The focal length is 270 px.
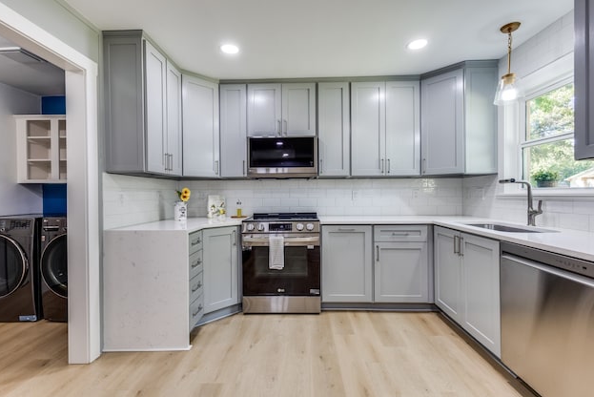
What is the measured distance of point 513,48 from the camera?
94.2 inches

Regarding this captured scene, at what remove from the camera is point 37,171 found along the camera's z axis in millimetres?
2949

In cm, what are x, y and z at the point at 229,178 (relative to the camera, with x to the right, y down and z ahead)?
(-82, -24, 323)

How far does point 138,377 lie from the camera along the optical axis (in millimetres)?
1770

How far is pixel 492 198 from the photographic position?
271 centimetres

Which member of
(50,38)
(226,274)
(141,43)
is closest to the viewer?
(50,38)

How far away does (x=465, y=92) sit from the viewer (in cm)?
260

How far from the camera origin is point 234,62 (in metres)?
2.56

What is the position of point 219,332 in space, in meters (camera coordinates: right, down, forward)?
(-0.68, 1.17, 2.33)

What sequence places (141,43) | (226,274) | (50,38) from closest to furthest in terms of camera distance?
1. (50,38)
2. (141,43)
3. (226,274)

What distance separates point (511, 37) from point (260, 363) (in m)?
3.25

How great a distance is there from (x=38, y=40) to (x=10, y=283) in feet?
7.76

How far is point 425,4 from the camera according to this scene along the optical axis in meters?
1.78

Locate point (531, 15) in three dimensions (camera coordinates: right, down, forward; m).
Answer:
(1.71, -1.33, 1.92)

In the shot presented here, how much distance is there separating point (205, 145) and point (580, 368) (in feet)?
10.3

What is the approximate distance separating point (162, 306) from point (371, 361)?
5.29ft

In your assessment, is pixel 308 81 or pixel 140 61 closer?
pixel 140 61

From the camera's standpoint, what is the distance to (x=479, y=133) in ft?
8.64

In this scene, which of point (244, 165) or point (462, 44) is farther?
point (244, 165)

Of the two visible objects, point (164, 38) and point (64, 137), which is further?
point (64, 137)

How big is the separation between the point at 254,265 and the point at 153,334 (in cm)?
98

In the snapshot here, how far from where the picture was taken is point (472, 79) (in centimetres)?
260

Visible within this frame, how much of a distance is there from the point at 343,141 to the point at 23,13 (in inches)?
101
